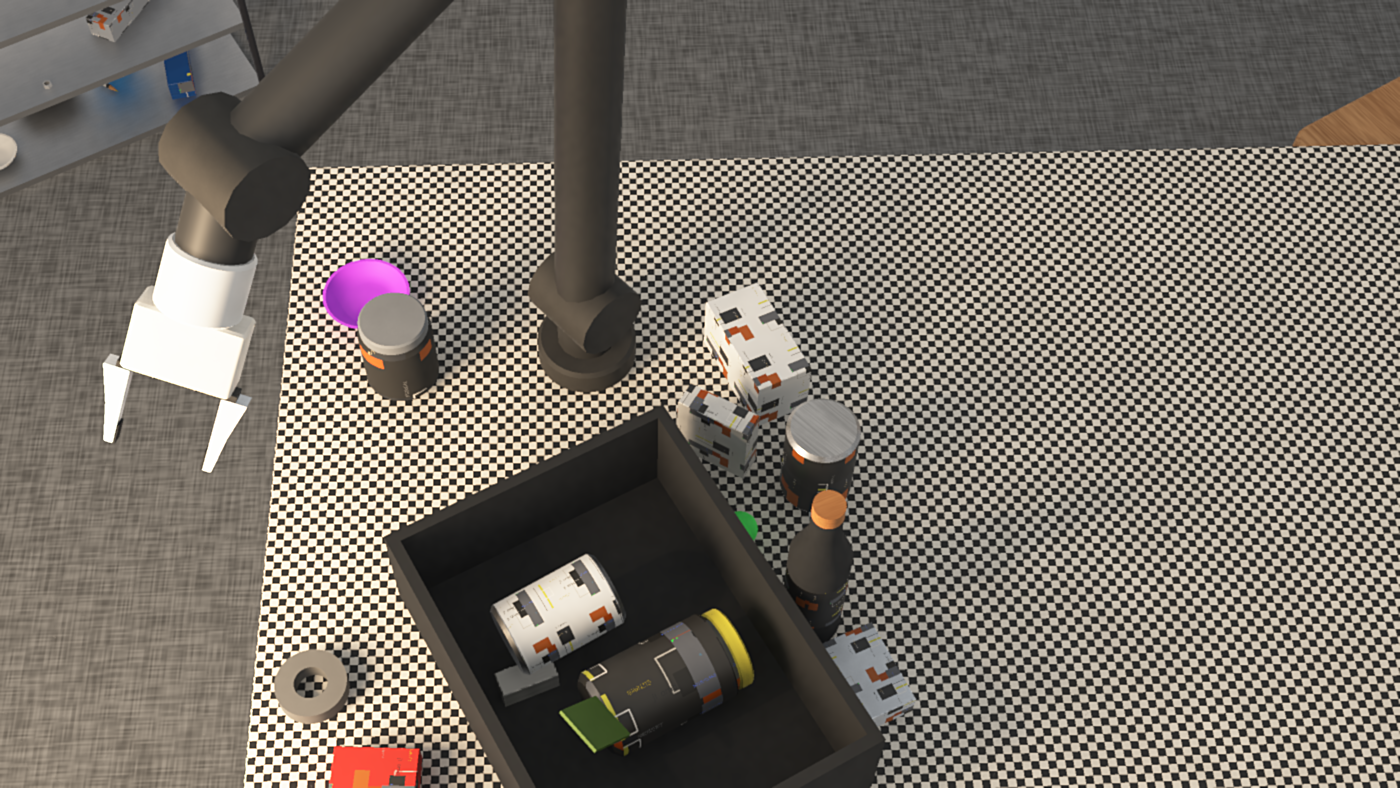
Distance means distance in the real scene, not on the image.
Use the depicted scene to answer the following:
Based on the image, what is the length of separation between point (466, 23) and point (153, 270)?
2.499 feet

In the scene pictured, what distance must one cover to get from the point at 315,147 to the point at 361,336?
1.439 meters

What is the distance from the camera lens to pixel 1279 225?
203.3 centimetres

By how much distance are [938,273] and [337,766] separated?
84.7cm

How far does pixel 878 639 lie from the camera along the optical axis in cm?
170.7

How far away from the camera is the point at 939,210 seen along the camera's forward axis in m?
2.032

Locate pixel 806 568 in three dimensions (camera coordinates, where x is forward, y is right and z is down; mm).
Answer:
(1613, 97, 159)

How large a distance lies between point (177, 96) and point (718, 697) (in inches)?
78.11

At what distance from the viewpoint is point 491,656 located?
171.7cm

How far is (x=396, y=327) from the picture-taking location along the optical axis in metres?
1.802

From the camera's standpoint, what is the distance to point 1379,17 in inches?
133.34

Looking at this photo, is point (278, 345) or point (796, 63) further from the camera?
point (796, 63)

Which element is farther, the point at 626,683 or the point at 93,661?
the point at 93,661

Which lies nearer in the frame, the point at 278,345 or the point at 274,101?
the point at 274,101

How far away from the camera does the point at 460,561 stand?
174.4 centimetres

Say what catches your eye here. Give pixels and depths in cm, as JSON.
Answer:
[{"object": "bowl", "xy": [360, 288], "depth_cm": 194.7}]

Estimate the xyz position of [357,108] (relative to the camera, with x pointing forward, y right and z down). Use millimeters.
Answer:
(3199, -620, -517)

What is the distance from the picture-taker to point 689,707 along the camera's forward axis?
5.347 feet
